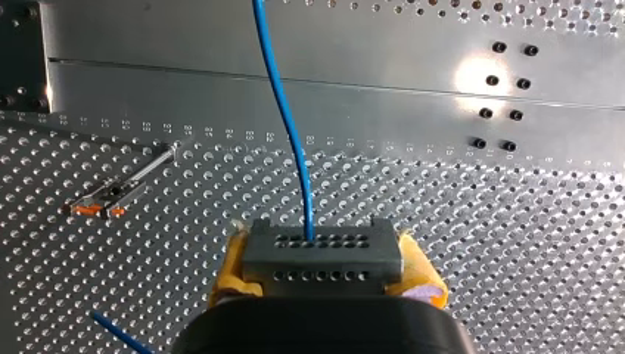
Estimate how far the point at (158, 108) lies from the point at (437, 205) in the physical scene. (Unit: centimetres)
=> 29.5 cm
From the viewpoint of this shot, is the point at (472, 155) under 80 cm away? True or false?
=> True
What is the direct line distance between the point at (202, 270) and the point at (425, 95) in centimetres?
=> 29.4 cm
I need the actual distance from the point at (121, 36) to the point at (472, 155), not the on-screen one. (Unit: centimetres)
=> 35.2 cm
Is the point at (121, 36) more than 20 cm from where the picture was taken? True or false?
=> True
Would you say the point at (425, 95) sits under 20 cm away from the camera? True or false?
=> False
In this picture, how far from the camera is the point at (518, 188) in centimetres?
=> 45.5 cm
Find the depth of the point at (158, 108). (Unit: centimetres)
=> 42.8 cm
